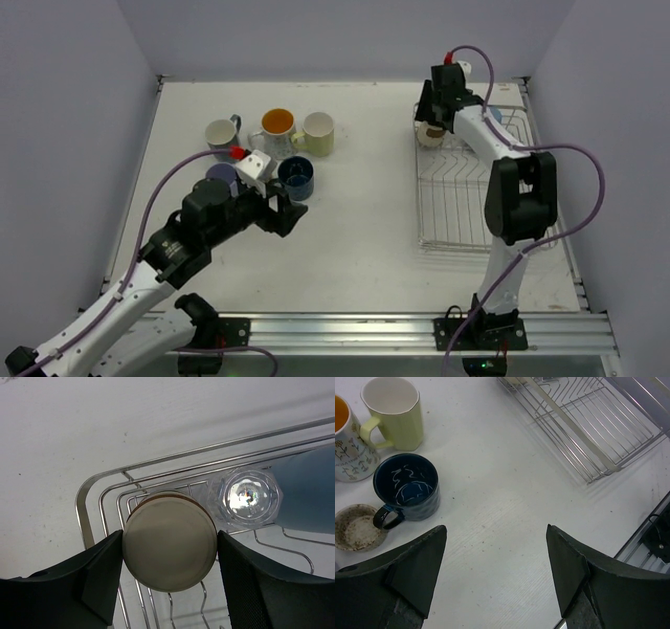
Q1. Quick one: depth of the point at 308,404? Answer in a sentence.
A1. The camera's distance to the point at 308,404 comes out to 0.242 metres.

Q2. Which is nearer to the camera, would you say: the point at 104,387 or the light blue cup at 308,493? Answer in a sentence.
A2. Of the point at 104,387 and the light blue cup at 308,493, the camera is closer to the light blue cup at 308,493.

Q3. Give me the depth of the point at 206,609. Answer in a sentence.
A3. The point at 206,609 appears at a camera distance of 0.259 metres.

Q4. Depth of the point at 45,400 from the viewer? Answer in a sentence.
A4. The point at 45,400 appears at a camera distance of 0.251 metres.

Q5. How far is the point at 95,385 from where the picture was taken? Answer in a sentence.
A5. The scene depth at the point at 95,385 is 0.248 metres.

